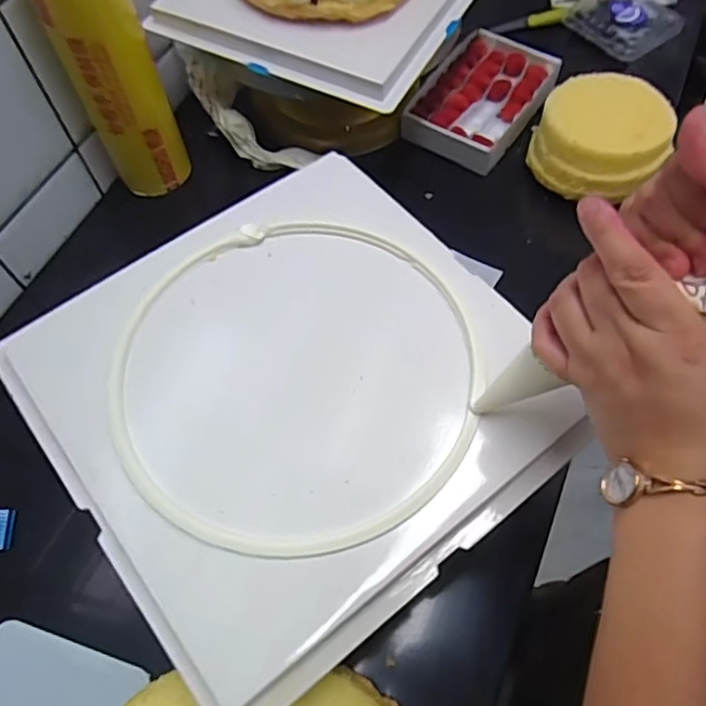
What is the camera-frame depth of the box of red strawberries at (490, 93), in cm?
72.2
